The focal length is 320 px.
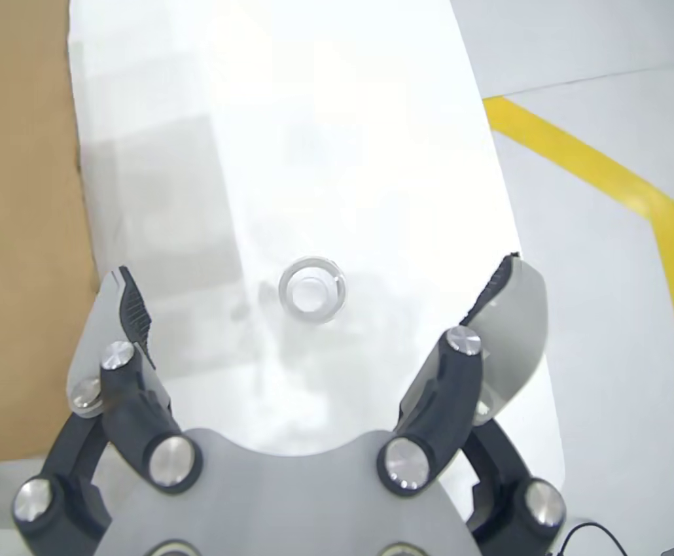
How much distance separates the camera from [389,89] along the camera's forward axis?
270 mm

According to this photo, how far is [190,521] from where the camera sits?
0.052 meters

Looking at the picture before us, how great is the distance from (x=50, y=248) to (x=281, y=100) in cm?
22.8

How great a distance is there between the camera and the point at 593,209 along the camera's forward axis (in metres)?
0.848

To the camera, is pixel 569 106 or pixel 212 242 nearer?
pixel 212 242

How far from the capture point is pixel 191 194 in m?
0.268

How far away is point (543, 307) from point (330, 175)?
0.216m

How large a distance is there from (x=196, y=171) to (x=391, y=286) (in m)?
0.205

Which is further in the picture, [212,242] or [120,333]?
[212,242]

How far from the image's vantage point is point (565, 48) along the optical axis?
0.857 metres

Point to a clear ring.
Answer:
(312, 293)

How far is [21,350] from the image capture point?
112 mm

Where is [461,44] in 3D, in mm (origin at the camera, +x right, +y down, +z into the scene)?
(115, -214, 270)

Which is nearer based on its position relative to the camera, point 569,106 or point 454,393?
point 454,393

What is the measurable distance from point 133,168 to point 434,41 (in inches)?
12.07

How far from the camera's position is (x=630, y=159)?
0.854m

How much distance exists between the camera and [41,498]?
0.059 metres

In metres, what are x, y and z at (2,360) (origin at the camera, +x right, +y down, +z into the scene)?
(-0.138, 0.036, 0.112)
